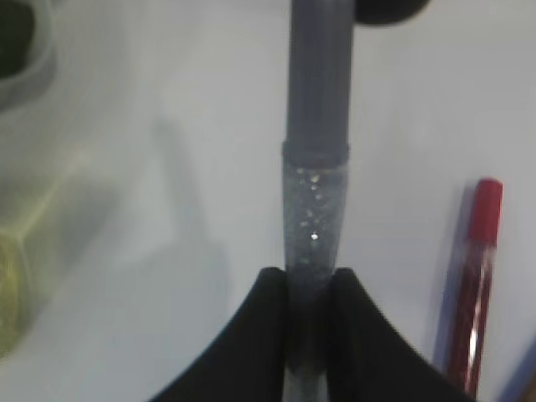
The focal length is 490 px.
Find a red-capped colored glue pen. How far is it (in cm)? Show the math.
Position in the image: (469, 327)
Edge pixels: (461, 285), (489, 289)
Apparent size = √((489 − 461)² + (289 − 285)²) = 28 px
Actual size ≈ 1.3 cm
Depth = focal length × actual size ÷ apparent size = 490 × 1.3 ÷ 28 = 22.8 cm
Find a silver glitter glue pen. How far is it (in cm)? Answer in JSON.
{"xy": [322, 13], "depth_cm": 9.1}
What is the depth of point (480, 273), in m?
0.223
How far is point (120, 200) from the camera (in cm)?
23.1
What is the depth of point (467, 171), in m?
0.246
